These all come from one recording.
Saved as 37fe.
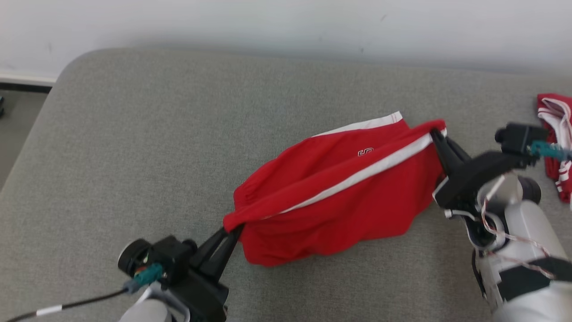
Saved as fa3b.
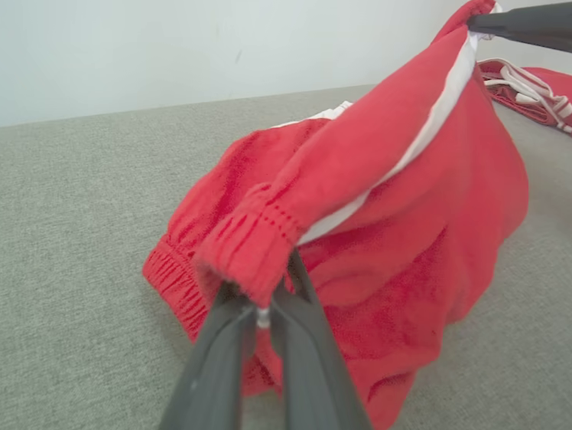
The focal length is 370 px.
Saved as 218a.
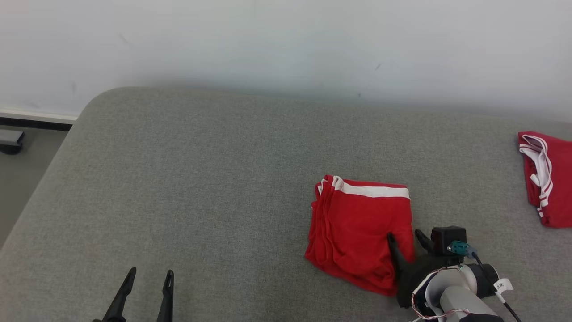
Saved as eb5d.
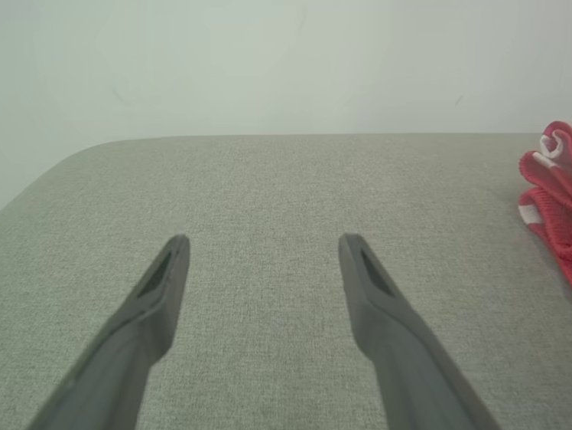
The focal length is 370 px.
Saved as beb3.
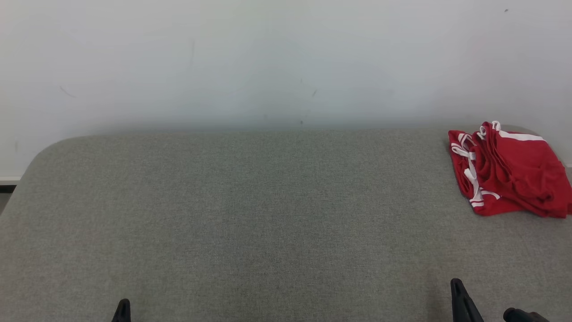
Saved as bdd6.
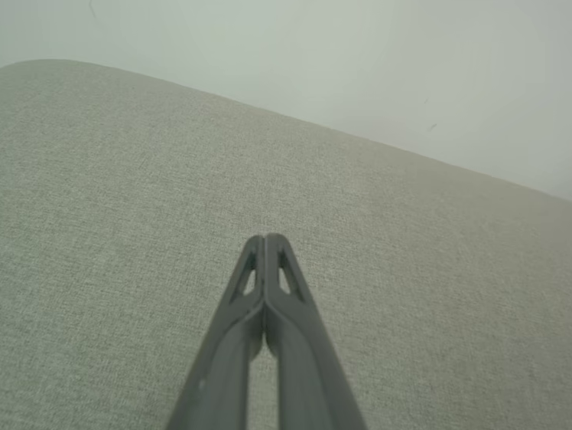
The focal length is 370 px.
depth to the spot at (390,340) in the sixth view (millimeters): 228
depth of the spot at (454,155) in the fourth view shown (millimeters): 422
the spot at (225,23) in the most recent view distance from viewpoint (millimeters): 585
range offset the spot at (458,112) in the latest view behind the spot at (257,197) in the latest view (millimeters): 375
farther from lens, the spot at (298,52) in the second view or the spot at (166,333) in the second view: spot at (298,52) in the second view
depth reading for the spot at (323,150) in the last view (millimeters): 404
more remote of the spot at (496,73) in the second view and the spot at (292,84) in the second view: spot at (292,84) in the second view
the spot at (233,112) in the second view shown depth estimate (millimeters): 386
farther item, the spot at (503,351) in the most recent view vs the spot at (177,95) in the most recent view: spot at (177,95) in the most recent view
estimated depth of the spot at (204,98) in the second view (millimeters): 590
